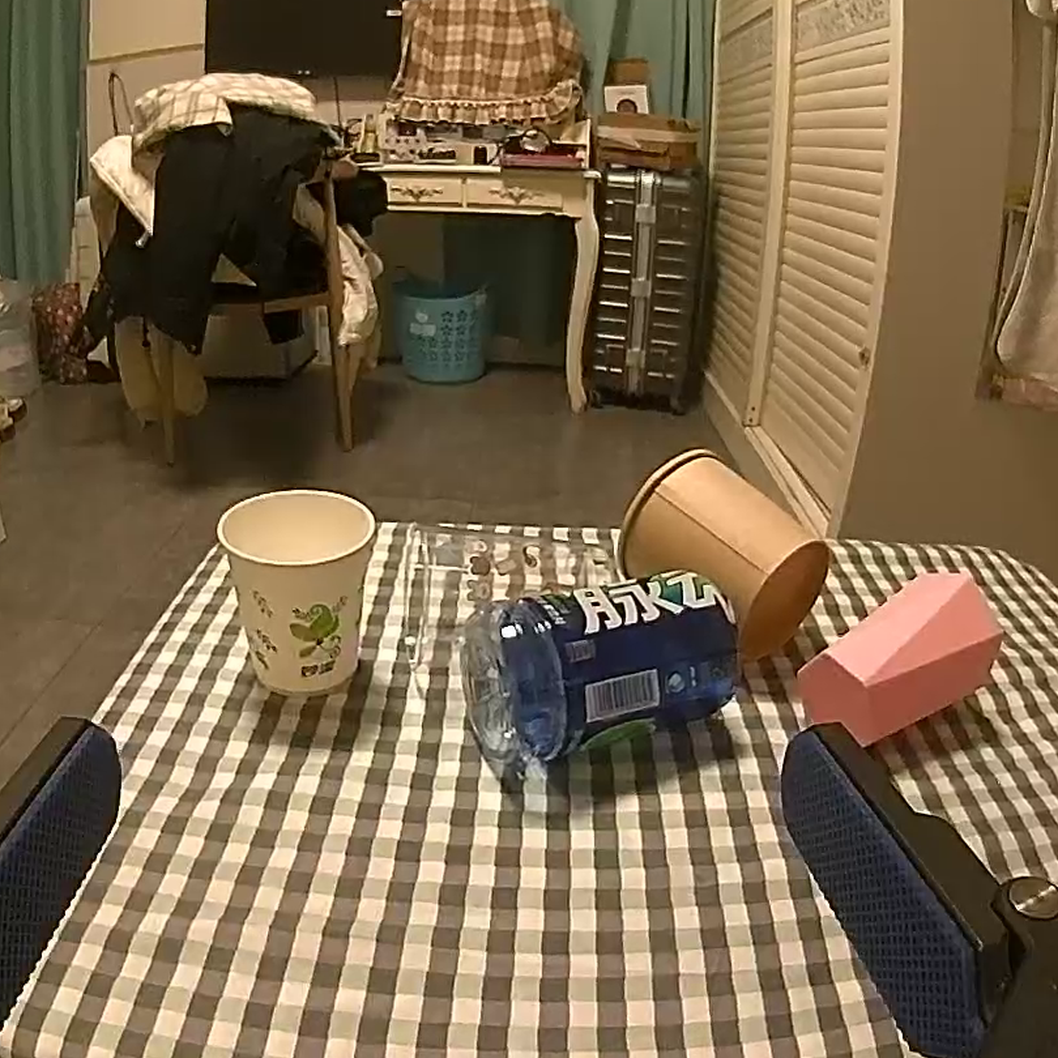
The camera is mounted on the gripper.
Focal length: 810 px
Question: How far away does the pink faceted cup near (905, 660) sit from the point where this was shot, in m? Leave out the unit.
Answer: 0.310

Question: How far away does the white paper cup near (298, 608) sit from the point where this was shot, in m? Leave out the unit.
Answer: 0.343

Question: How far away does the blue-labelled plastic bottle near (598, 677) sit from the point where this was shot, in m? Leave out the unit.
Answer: 0.306

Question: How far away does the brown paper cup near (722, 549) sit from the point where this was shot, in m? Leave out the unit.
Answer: 0.392

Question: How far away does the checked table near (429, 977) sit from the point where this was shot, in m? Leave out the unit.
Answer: 0.232

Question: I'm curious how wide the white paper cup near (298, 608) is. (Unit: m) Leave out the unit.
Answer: 0.058

